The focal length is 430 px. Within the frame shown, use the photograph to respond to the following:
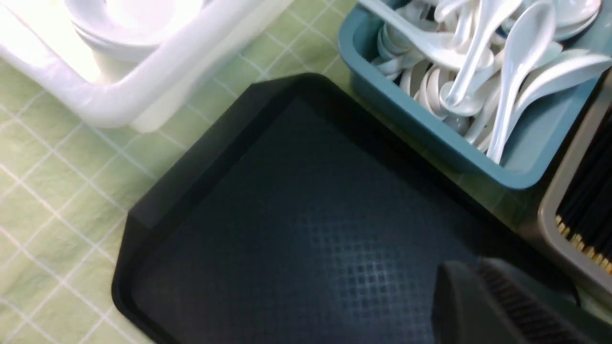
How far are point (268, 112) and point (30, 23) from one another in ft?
0.816

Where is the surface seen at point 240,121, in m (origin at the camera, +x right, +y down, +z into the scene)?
(-0.072, -0.057, 0.421)

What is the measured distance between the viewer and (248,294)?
41.0 cm

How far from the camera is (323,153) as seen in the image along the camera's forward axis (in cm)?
45.7

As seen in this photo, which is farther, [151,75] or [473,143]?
[473,143]

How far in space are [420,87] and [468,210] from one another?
0.143m

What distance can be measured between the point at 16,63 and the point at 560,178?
17.93 inches

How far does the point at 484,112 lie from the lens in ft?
1.442

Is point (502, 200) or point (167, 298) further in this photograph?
point (502, 200)

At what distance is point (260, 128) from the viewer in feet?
1.450

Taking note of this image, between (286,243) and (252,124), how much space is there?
0.122 metres

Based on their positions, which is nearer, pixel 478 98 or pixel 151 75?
pixel 151 75

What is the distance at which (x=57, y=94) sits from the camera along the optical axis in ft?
0.953

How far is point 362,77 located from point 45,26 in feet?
1.039

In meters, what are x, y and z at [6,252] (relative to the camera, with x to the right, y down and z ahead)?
(-0.270, 0.063, 0.380)

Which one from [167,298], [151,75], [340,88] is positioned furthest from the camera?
[340,88]

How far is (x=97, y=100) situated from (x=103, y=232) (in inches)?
6.24

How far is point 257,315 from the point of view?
0.407 meters

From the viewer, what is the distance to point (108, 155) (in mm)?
414

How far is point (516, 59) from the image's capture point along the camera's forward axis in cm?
43.5

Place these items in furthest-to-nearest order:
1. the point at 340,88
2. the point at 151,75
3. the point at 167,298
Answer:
the point at 340,88 > the point at 167,298 > the point at 151,75

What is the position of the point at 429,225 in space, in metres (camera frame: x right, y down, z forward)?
(0.121, 0.048, 0.462)

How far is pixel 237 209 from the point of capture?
425 millimetres
